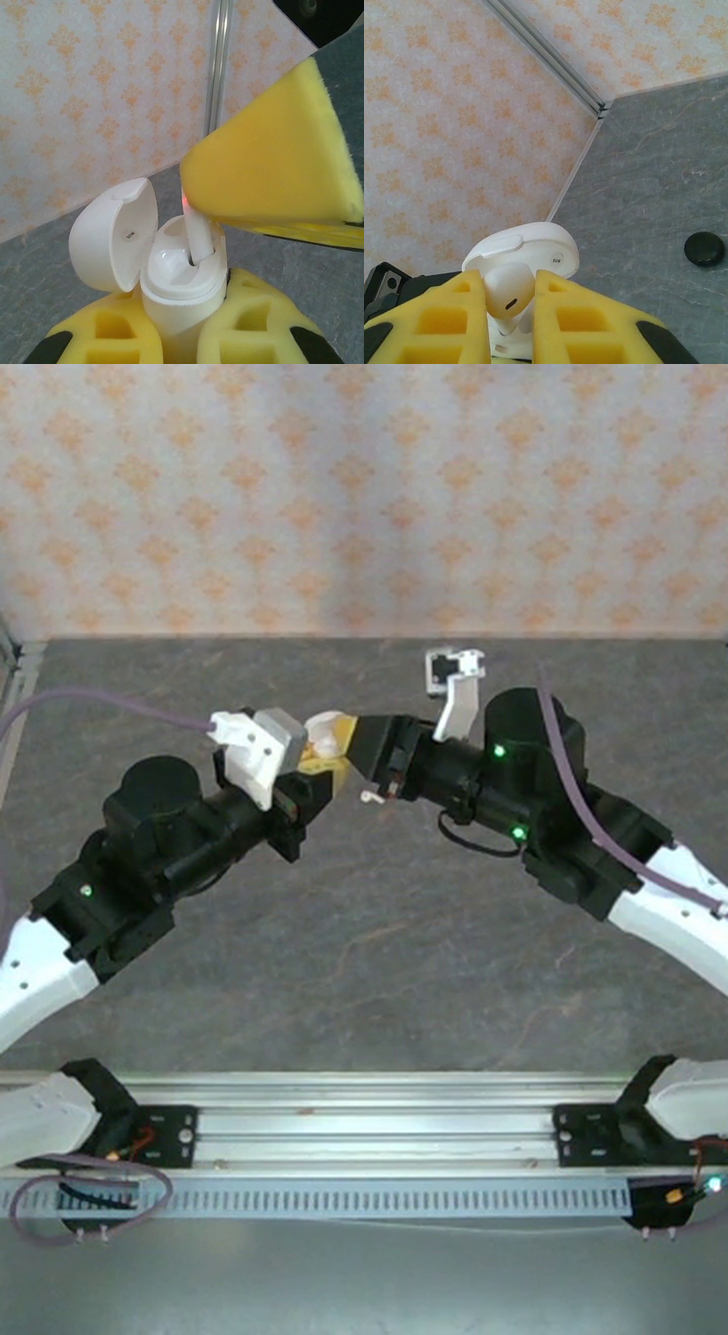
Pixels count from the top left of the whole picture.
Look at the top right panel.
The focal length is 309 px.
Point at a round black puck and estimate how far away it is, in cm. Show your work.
Position in the image: (704, 248)
Opposite edges: (704, 231), (704, 266)
Size in the image = 266 - 231 = 35 px
Actual size ~ 4.7 cm
Depth = focal length * actual size / size in the image = 309 * 4.7 / 35 = 41.5 cm
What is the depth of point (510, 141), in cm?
76.5
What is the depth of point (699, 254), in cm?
41.3
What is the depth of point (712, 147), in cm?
51.1
